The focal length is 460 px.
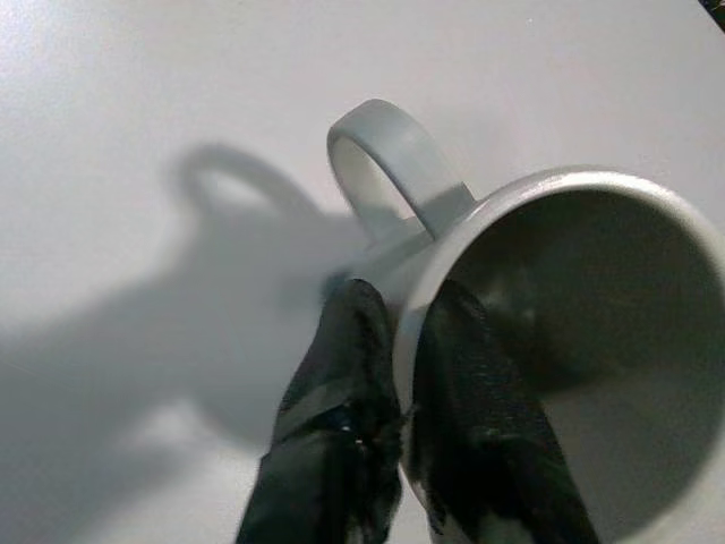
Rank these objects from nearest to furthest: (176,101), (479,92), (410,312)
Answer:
1. (410,312)
2. (176,101)
3. (479,92)

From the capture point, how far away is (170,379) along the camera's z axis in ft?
0.48

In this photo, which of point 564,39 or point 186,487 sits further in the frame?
point 564,39

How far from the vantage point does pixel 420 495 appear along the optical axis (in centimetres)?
6.9

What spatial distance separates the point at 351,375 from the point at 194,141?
0.402ft

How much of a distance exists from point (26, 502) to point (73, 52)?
0.434ft

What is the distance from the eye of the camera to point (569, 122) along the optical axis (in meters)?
0.24

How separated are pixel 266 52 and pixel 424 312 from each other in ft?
0.45

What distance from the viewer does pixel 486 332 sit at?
0.237 feet

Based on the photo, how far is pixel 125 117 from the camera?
0.15 metres

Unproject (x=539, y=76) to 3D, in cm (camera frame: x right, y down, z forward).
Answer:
(9.1, -9.8, 23.3)

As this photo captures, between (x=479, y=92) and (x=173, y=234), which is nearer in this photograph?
(x=173, y=234)

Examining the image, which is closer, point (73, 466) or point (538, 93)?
point (73, 466)

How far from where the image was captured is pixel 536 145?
0.23 metres

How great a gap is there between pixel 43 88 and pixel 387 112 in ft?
0.37

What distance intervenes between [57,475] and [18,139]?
0.317 feet

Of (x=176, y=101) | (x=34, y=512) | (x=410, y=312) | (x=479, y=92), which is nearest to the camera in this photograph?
(x=410, y=312)

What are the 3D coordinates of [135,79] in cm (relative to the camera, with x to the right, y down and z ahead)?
(-7.5, -6.2, 15.0)

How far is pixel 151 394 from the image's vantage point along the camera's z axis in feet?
0.47

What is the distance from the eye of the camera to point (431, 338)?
0.237ft

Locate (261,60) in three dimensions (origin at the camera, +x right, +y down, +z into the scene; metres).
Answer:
(-0.038, -0.077, 0.170)

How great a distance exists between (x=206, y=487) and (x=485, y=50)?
0.22 m

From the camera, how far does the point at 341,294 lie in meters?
0.09
